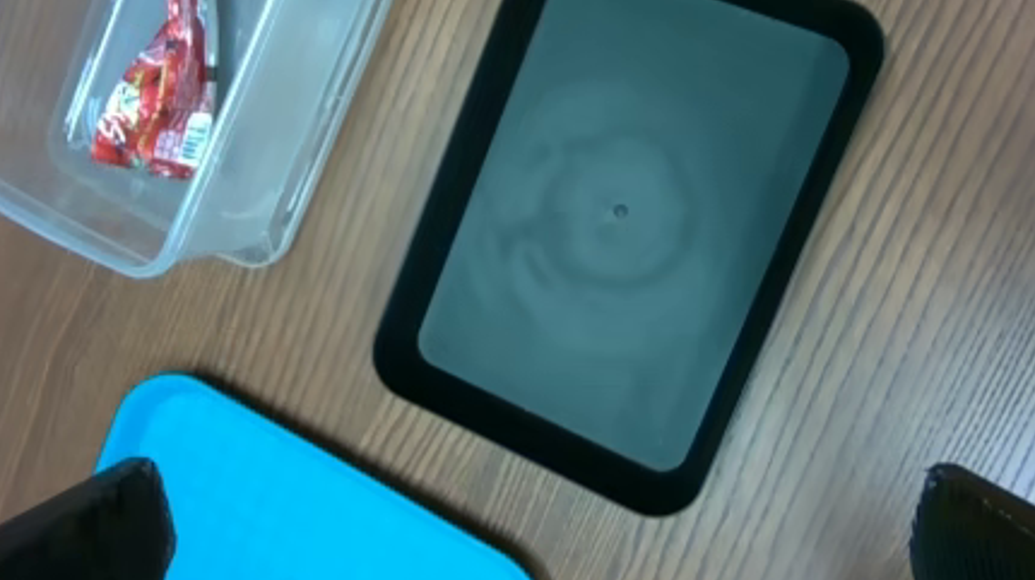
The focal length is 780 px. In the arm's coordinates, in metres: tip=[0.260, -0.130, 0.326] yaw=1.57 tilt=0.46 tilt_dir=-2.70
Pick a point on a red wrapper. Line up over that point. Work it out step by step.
Red wrapper: at (155, 121)
Where the gripper would land: (669, 274)
Offset right in the picture ≈ -0.296 m
Offset up in the picture ≈ 0.086 m
Picture right, in the arm's axes = (cos(yaw), sin(yaw)) = (cos(1.57), sin(1.57)) = (0.001, 1.000)
Picture up, in the arm's axes = (-sin(yaw), cos(yaw)) = (-1.000, 0.001)
Move = offset right × picture right + offset up × picture up = -0.296 × (0.001, 1.000) + 0.086 × (-1.000, 0.001) = (-0.086, -0.296) m
New position = tip + move = (0.260, -0.130) + (-0.086, -0.296) = (0.174, -0.426) m
Length of the move = √((-0.086)² + (-0.296)²) = 0.308 m
Lined up to begin with (within 0.02 m)? 0.308 ≥ 0.02, so no
